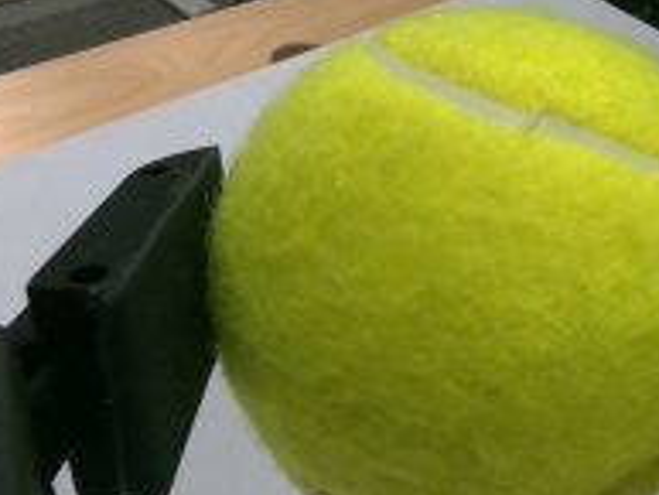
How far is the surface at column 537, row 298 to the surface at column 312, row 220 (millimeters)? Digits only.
26

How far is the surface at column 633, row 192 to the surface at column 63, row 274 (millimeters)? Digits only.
60

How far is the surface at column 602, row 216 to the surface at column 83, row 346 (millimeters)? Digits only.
54

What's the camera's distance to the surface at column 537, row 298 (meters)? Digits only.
0.073

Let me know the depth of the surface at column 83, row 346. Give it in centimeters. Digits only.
7.8

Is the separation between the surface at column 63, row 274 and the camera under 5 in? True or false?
True.

